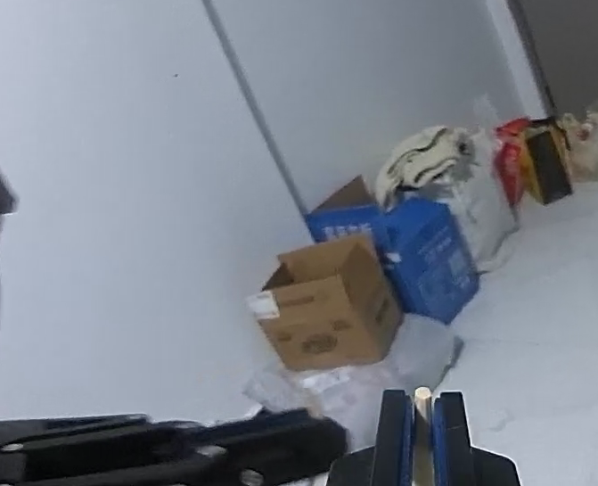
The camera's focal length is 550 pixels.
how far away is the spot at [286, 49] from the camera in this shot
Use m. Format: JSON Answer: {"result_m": 1.44}
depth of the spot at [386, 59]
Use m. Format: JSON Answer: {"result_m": 1.70}
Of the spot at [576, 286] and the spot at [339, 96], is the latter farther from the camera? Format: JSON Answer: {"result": true}
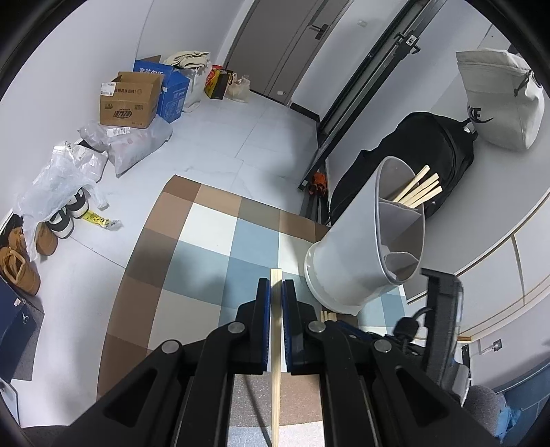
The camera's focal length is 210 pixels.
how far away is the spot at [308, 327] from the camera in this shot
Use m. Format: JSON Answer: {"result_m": 0.08}
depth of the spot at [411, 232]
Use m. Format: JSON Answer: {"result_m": 0.23}
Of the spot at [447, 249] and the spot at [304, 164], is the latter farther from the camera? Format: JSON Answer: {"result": true}
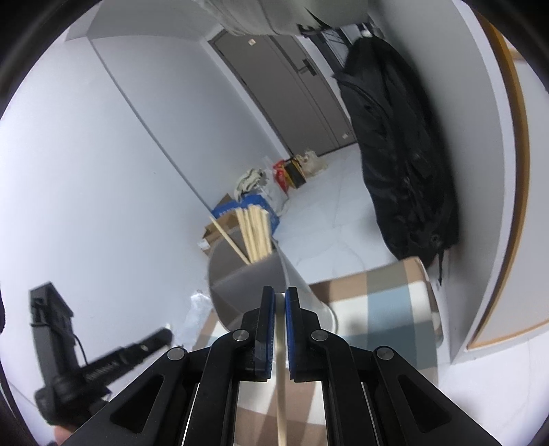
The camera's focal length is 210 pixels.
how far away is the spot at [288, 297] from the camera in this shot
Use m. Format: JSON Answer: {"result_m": 0.11}
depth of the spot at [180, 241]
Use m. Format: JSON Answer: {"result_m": 1.19}
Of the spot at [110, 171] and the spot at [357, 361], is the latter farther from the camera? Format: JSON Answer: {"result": false}
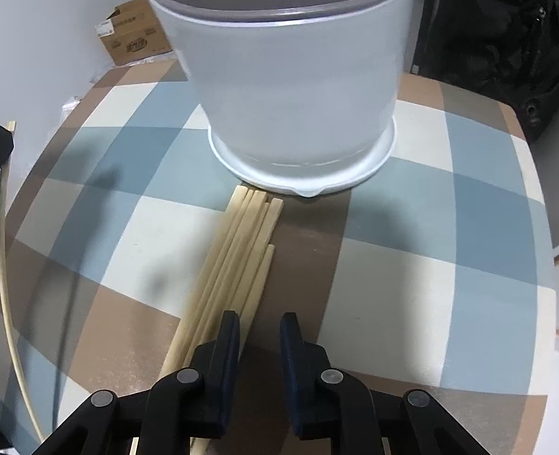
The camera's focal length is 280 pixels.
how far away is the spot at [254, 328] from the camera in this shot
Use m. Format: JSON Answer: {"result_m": 0.13}
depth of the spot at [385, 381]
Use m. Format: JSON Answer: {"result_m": 0.11}
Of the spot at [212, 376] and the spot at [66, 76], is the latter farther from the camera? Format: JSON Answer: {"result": true}
